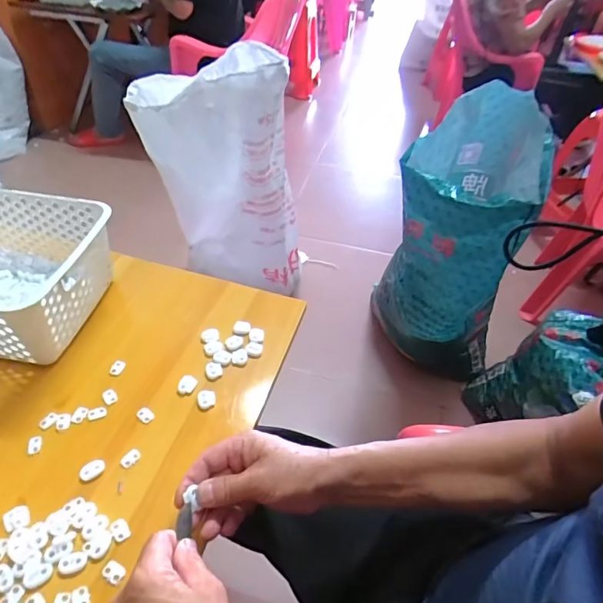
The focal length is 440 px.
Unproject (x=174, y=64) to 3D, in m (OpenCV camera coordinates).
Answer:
(-0.471, -0.875, 1.640)

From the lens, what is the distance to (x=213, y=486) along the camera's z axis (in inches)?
15.62

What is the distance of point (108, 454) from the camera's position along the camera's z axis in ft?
1.506

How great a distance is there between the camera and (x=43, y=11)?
1616 millimetres

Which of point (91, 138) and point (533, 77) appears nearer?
point (91, 138)

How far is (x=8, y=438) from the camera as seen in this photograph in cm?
46.3

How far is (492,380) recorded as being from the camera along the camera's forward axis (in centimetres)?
107.6

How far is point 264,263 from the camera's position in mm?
1168

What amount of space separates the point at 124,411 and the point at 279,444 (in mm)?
200

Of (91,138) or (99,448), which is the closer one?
(99,448)

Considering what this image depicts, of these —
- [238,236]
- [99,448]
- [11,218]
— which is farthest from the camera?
[238,236]

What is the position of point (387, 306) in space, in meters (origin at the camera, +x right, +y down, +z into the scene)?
(0.219, 0.013, 1.135)

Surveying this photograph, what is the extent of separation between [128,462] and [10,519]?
0.351 ft

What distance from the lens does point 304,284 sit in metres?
1.499

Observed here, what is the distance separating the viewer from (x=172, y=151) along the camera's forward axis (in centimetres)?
106.8

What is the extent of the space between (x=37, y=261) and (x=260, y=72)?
544 millimetres

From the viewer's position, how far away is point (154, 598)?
11.45 inches

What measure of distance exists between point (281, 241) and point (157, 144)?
1.225ft

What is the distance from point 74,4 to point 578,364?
6.640ft

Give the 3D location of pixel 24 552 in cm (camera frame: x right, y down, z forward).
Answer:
(-24.1, 21.9, 38.6)

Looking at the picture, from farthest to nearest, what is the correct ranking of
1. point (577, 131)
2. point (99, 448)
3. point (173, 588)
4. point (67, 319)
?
point (577, 131), point (67, 319), point (99, 448), point (173, 588)

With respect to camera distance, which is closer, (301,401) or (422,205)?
(422,205)

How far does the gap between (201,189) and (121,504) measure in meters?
0.925
